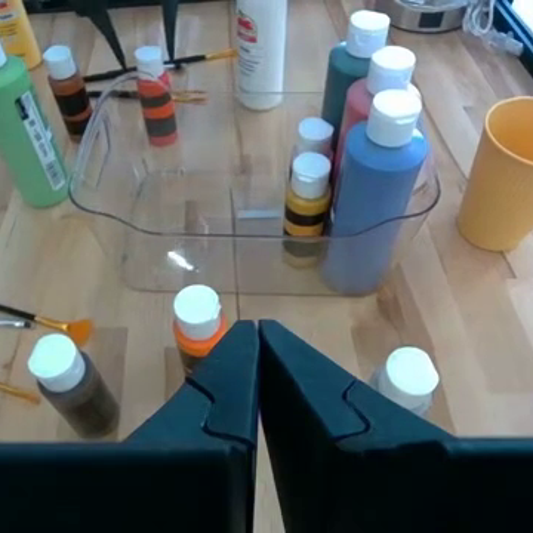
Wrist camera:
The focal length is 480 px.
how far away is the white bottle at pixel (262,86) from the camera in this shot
521 mm
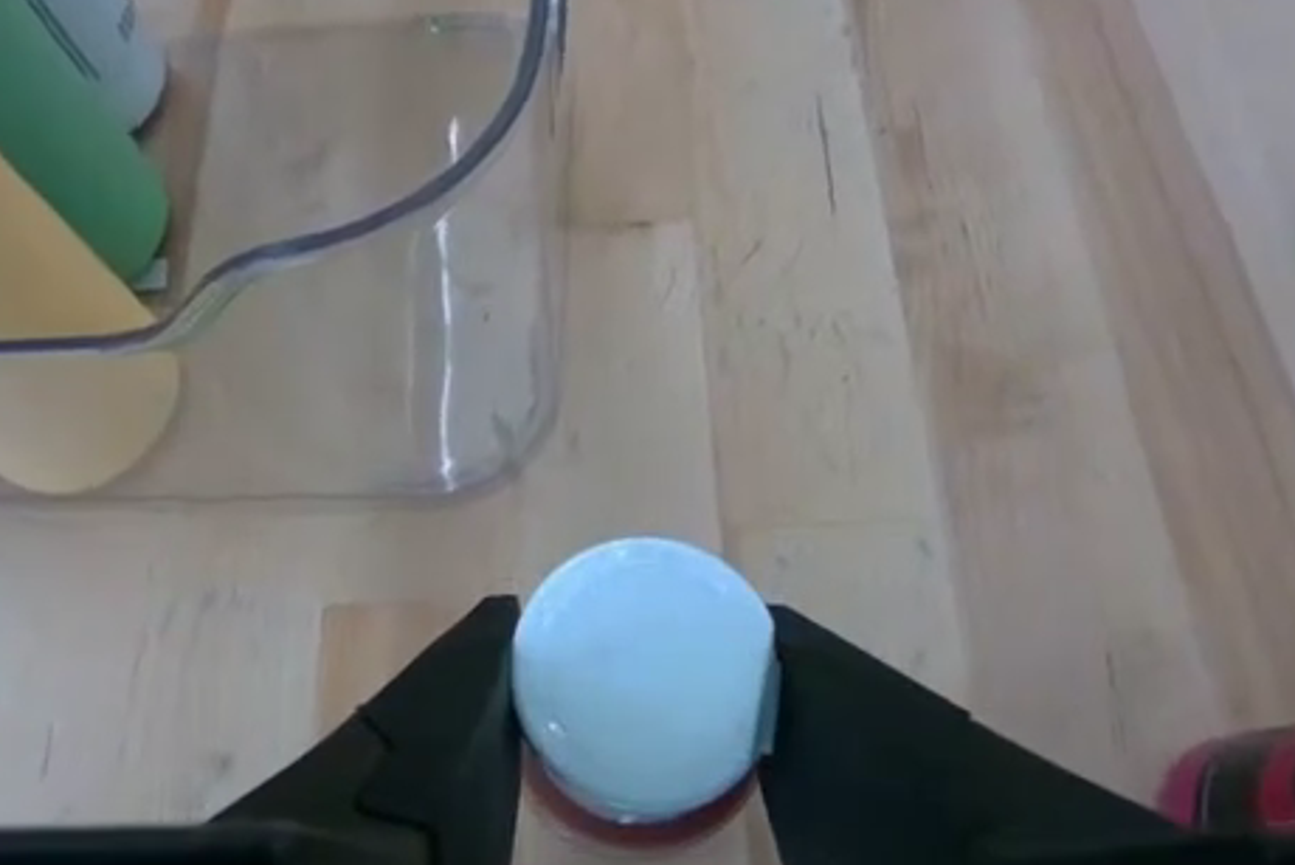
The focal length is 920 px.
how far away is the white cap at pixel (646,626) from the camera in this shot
90 mm
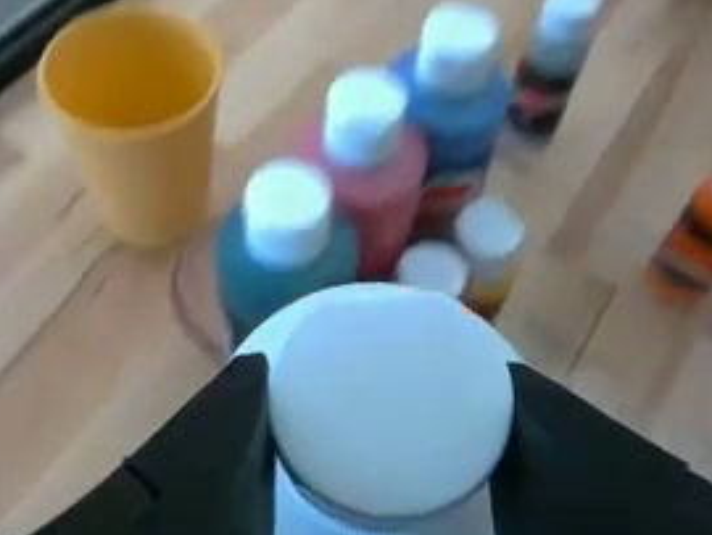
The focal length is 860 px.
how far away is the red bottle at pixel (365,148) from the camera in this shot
294 mm
